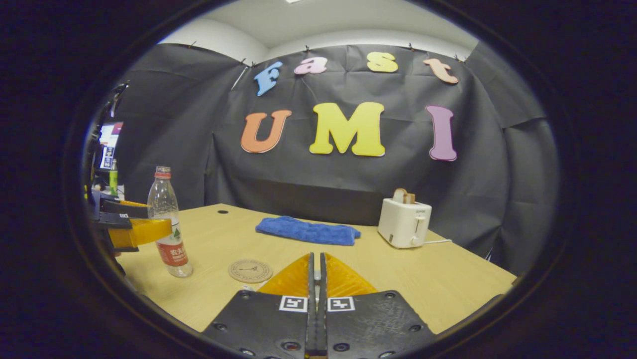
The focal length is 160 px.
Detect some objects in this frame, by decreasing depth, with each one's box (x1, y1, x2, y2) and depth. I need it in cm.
- blue letter: [254, 61, 282, 96], 91.2 cm
- orange letter: [240, 110, 292, 153], 84.4 cm
- pink letter: [294, 57, 327, 75], 80.2 cm
- yellow letter: [309, 102, 385, 157], 69.1 cm
- pink letter: [425, 106, 457, 161], 56.1 cm
- blue towel: [256, 216, 361, 245], 53.6 cm
- white toaster: [378, 198, 432, 248], 44.4 cm
- round wooden coaster: [228, 259, 273, 283], 26.1 cm

